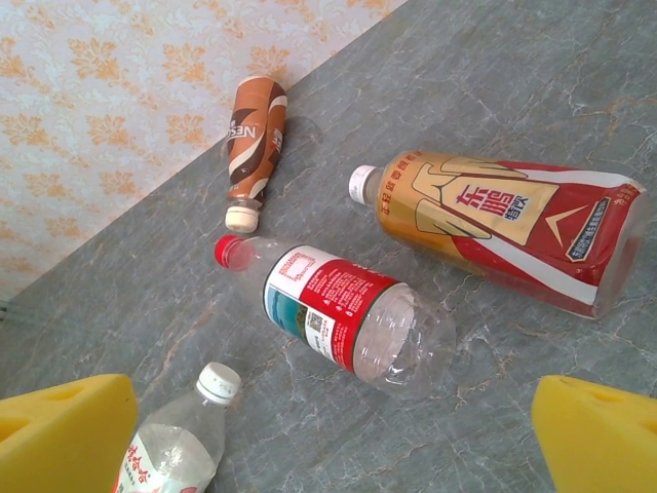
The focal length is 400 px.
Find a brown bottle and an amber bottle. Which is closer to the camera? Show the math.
Brown bottle: pixel (254, 139), depth ≈ 40.6 cm
Amber bottle: pixel (503, 221), depth ≈ 21.0 cm
Compare the depths: 21.0 < 40.6
Answer: amber bottle
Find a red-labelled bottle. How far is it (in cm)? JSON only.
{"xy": [349, 313], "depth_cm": 24.3}
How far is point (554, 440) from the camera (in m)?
0.085
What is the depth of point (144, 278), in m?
0.503
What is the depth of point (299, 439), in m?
0.294
